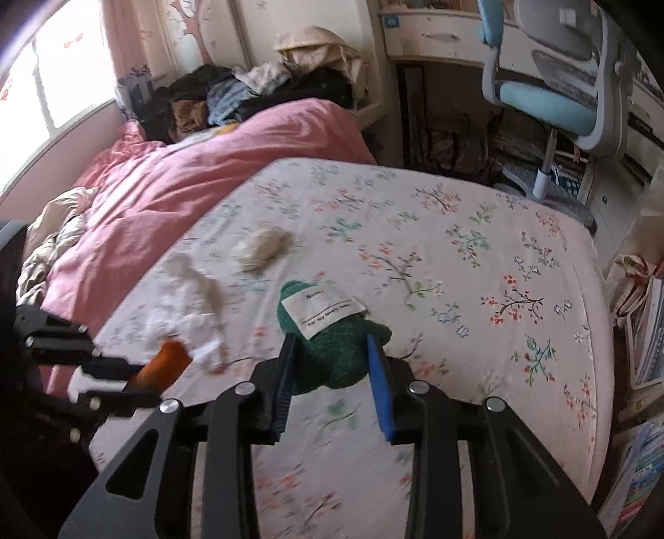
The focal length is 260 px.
For this image, determine the depth of point x=435, y=74. roughly 0.94 m
For this image, determine the depth of the white label @ x=319, y=310. roughly 0.13 m
Please give distance of point x=492, y=388 from the white label @ x=319, y=310. roughly 0.12 m
Report the depth value at point x=137, y=169. roughly 0.57 m
Tell me the distance from the camera to point x=268, y=182. roughly 0.35 m
what is distance of point x=178, y=321 to the camera roughly 0.21 m
